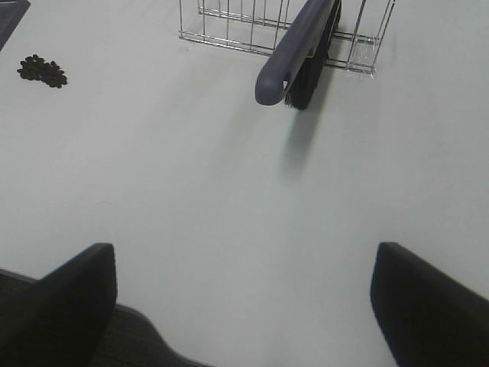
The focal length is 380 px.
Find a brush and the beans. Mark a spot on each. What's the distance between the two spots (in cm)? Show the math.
Brush: pixel (294, 50), depth ≈ 35.7 cm
Beans: pixel (42, 70), depth ≈ 51.7 cm
Gap in the image plane ≈ 31.8 cm
Depth gap = 51.7 - 35.7 = 16.0 cm
Straight-line distance = √(gap in the image plane² + depth gap²) = √(31.8² + 16.0²) = 35.6 cm
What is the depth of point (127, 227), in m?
0.385
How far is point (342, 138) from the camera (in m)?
0.474
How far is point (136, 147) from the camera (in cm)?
44.9
